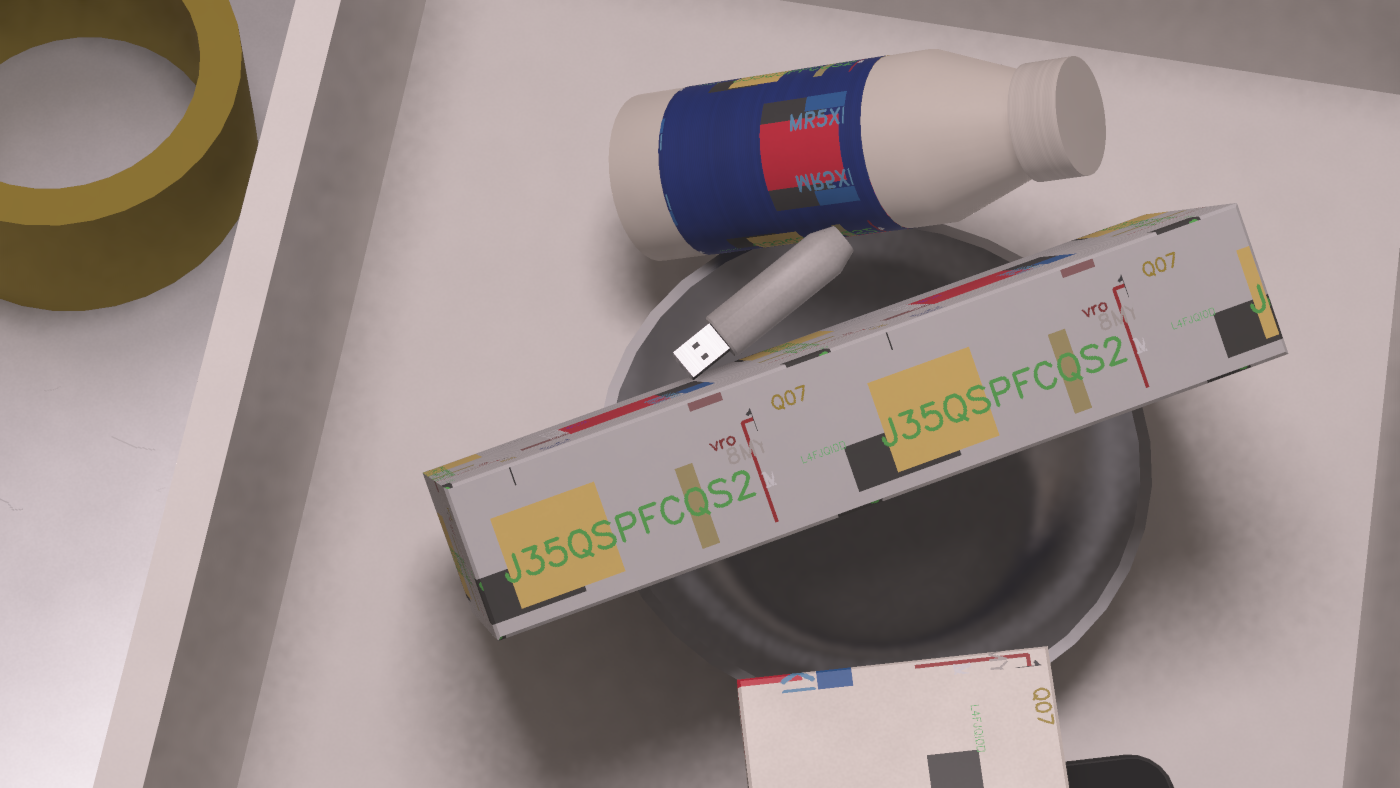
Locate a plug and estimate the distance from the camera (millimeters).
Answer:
[766, 300], 973 millimeters

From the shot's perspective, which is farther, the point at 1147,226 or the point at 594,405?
the point at 594,405

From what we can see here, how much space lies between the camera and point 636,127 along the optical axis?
1.018 metres

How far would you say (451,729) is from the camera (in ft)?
3.312

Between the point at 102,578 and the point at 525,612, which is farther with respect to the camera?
the point at 102,578

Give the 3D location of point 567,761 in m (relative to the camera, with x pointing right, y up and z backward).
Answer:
(-0.034, -0.094, -1.006)

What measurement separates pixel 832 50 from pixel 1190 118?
0.333 ft

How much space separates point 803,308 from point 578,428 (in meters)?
0.124

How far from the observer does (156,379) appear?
3.467ft

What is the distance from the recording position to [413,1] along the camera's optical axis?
1085 mm

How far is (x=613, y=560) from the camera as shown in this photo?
0.902m

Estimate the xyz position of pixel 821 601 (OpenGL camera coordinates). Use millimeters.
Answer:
(32, -54, -1022)

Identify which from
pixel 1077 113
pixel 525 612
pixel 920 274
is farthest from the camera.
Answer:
pixel 920 274

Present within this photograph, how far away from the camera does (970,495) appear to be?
3.400ft

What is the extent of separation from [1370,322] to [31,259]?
360 millimetres

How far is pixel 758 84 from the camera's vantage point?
39.68 inches

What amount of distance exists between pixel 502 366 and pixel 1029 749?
21.3cm

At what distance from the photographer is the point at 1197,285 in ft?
3.010
